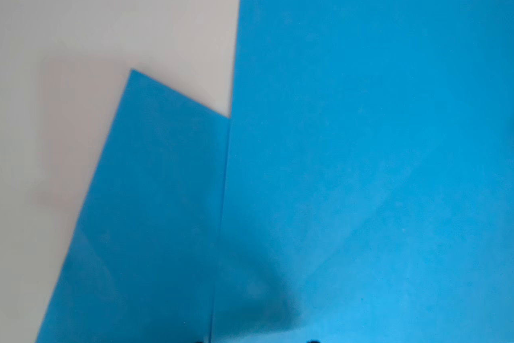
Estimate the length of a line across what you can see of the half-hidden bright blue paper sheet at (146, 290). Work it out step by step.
Actual size ≈ 4.7 cm
Edge pixels: (64, 261), (210, 313)
Size in the image = √((210 - 64)² + (313 - 261)²) = 155 px
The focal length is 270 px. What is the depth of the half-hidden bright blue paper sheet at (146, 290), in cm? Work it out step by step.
Distance = focal length × actual size / size in the image = 270 × 4.7 / 155 = 8.2 cm
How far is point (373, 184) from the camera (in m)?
0.104
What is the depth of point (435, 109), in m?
0.107
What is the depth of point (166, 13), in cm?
7.4
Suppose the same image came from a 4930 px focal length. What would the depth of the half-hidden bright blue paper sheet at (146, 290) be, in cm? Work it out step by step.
Distance = focal length × actual size / size in the image = 4930 × 4.7 / 155 = 149.5 cm
